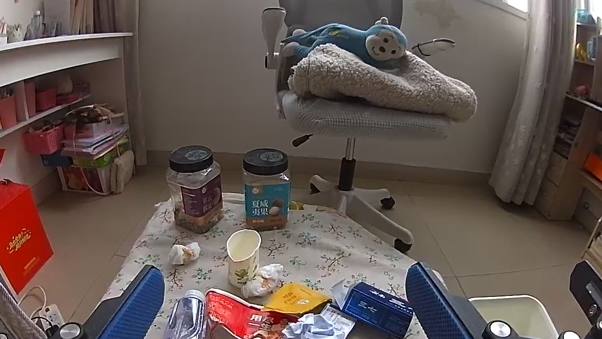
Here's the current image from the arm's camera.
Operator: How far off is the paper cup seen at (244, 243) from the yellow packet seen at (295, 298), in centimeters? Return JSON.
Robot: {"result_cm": 12.7}
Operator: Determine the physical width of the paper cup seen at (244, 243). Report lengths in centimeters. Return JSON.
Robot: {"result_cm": 4.8}
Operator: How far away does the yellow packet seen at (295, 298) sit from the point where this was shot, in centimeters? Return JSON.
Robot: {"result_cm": 44.0}
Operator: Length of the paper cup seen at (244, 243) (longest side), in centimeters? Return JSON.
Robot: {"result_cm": 9.5}
